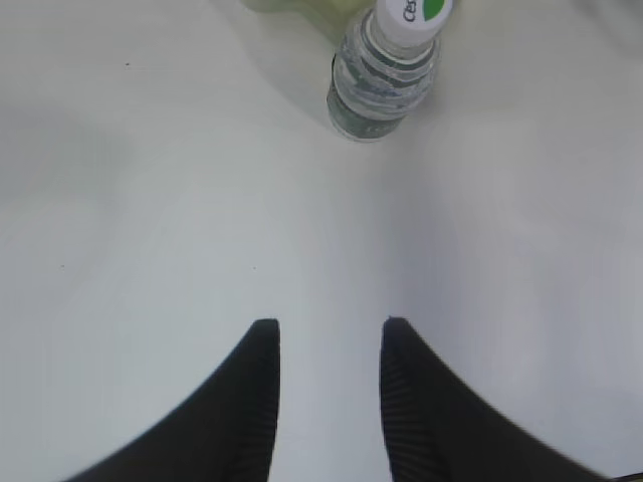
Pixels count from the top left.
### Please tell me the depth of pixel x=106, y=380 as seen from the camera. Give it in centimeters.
37.8 cm

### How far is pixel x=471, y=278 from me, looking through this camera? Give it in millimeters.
393 mm

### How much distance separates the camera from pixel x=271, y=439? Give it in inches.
4.1 in

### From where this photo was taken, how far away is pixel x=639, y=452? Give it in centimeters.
39.3 cm

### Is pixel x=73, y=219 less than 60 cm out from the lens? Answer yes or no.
yes

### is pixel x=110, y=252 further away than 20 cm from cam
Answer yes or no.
yes

